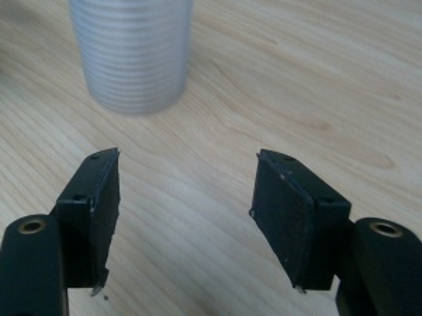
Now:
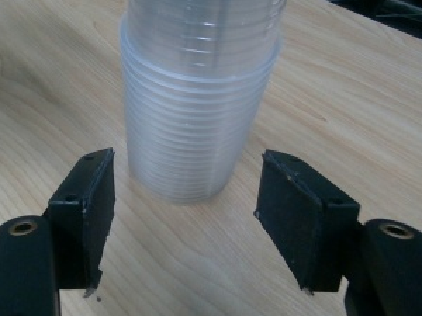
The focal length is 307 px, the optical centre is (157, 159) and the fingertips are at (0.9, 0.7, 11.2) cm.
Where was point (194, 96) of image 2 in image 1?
out of view
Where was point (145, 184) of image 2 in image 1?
[102, 104]
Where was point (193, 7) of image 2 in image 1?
out of view
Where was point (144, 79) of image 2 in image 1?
out of view
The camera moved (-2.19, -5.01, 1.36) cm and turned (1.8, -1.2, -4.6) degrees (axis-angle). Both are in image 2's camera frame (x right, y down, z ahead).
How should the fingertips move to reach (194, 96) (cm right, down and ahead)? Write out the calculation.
In image 1: out of view, so can't triangulate
Estimated depth ≈ 12.0 cm
Right of the camera = (x - centre x) · depth / focal length = (194 - 157) · 12.0 / 307 = 1.4 cm
Down from the camera = (y - centre y) · depth / focal length = (96 - 159) · 12.0 / 307 = -2.5 cm
From the fingertips = (right, down, depth) - fingertips = (1.4, -2.5, 12.0) - (0.9, 0.7, 11.2) = (0.5, -3.2, 0.8) cm
Is that point where the fingertips would close? no
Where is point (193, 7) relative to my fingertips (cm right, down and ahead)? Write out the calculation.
In image 1: out of view, so can't triangulate
Estimated depth ≈ 9.9 cm
Right of the camera = (x - centre x) · depth / focal length = (193 - 157) · 9.9 / 307 = 1.2 cm
Down from the camera = (y - centre y) · depth / focal length = (7 - 159) · 9.9 / 307 = -4.9 cm
From the fingertips = (right, down, depth) - fingertips = (1.2, -4.9, 9.9) - (0.9, 0.7, 11.2) = (0.3, -5.6, -1.3) cm
Is that point where the fingertips would close? no
